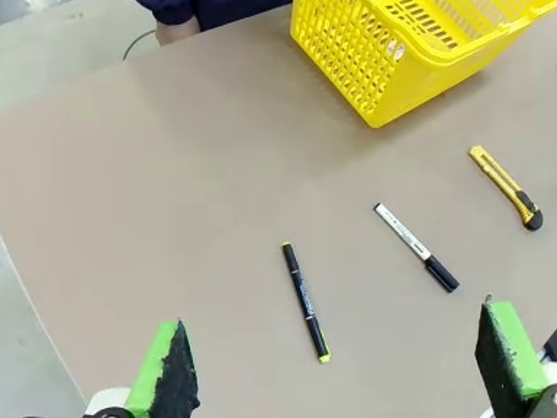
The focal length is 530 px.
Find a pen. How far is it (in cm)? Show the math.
Pixel: (432, 264)
Opposite edges: (378, 203), (454, 289)
Span in the image = √((454 − 378)² + (289 − 203)²) = 115 px
Physical span ≈ 13.7 cm
Distance = focal length × physical span ÷ span in the image = 530 × 13.7 ÷ 115 = 63.1 cm
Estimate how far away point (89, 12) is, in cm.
180.4
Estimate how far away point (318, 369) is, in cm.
50.8
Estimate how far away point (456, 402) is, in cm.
52.4
